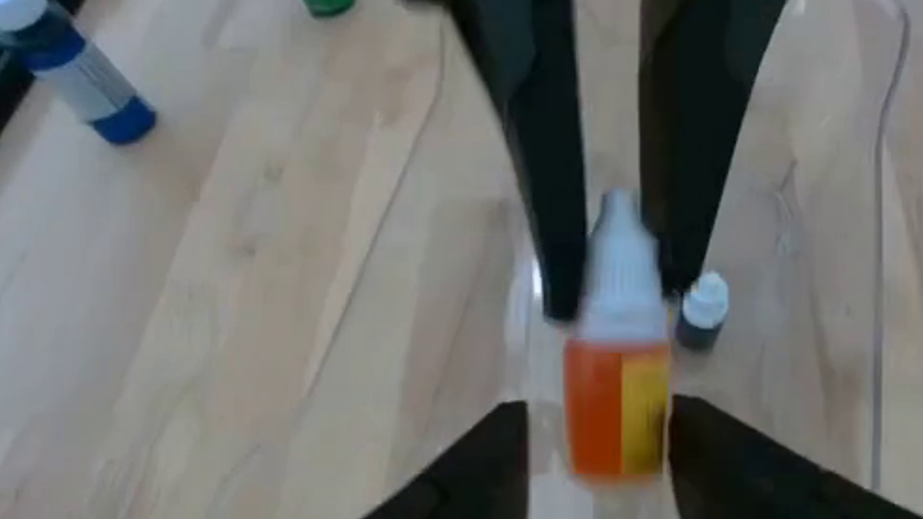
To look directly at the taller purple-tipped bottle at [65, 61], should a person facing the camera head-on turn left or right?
Right.
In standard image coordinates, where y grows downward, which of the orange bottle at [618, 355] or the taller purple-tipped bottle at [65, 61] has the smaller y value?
The taller purple-tipped bottle.
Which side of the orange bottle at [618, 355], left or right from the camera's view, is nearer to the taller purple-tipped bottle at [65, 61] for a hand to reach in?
Left.
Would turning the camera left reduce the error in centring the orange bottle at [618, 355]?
No.
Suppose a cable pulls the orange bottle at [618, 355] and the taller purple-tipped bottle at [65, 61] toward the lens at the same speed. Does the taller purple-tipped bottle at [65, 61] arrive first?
No.
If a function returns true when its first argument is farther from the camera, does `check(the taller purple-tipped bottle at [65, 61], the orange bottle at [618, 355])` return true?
Yes.
